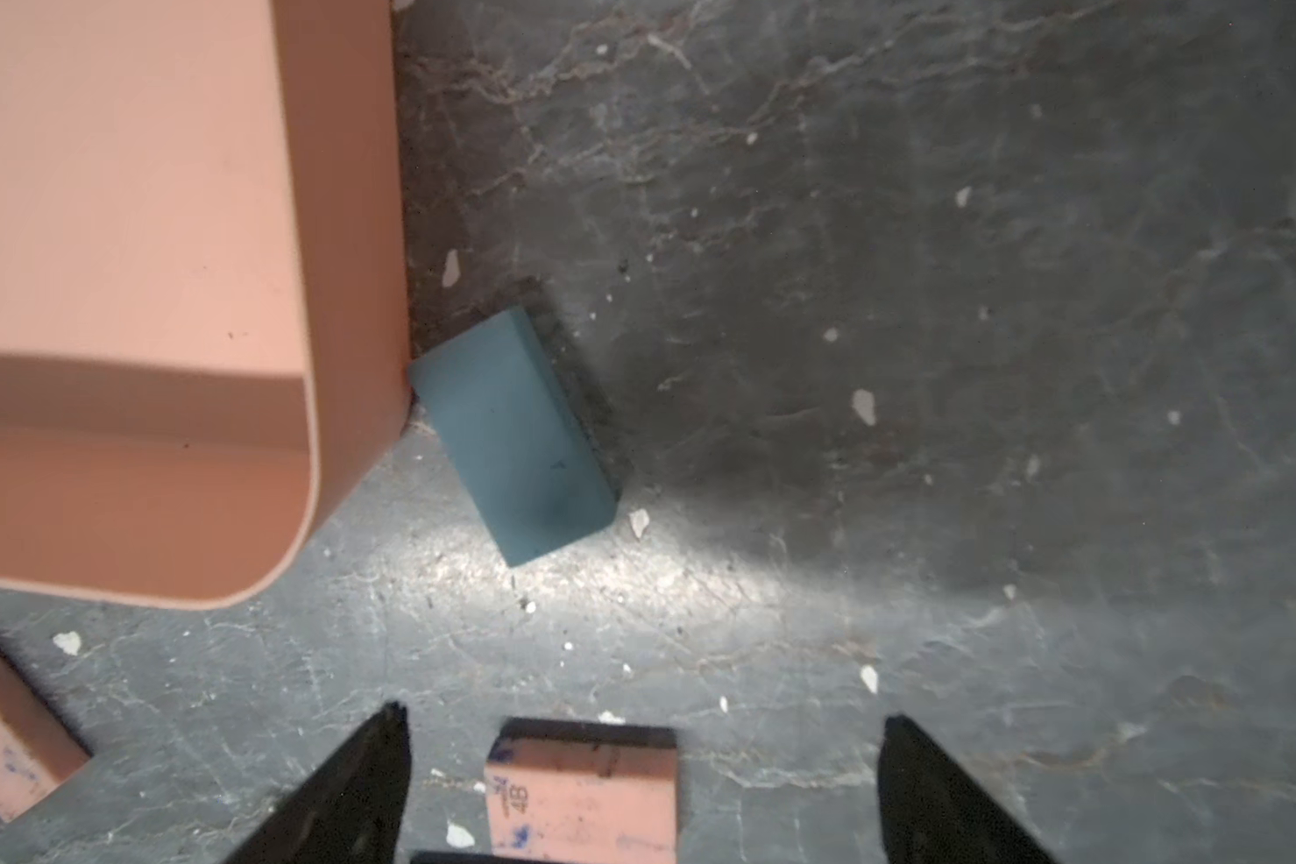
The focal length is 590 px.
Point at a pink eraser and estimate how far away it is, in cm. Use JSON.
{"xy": [581, 809], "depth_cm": 13.5}
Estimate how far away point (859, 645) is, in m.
0.128
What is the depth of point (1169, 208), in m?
0.103
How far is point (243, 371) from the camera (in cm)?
12.8
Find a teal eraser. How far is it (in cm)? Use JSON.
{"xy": [513, 436], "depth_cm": 11.6}
